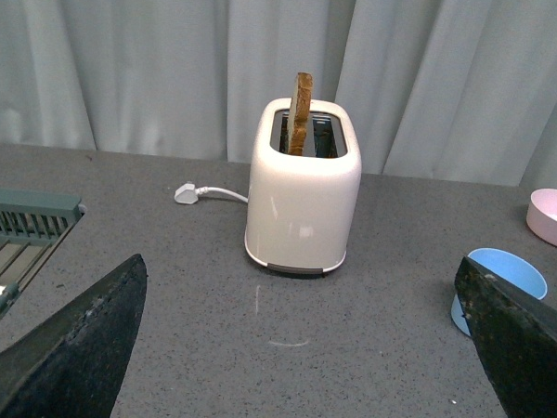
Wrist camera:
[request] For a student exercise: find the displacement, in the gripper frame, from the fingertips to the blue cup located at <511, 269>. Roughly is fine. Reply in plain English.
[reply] It's 27 centimeters to the right, 21 centimeters down and 24 centimeters forward.
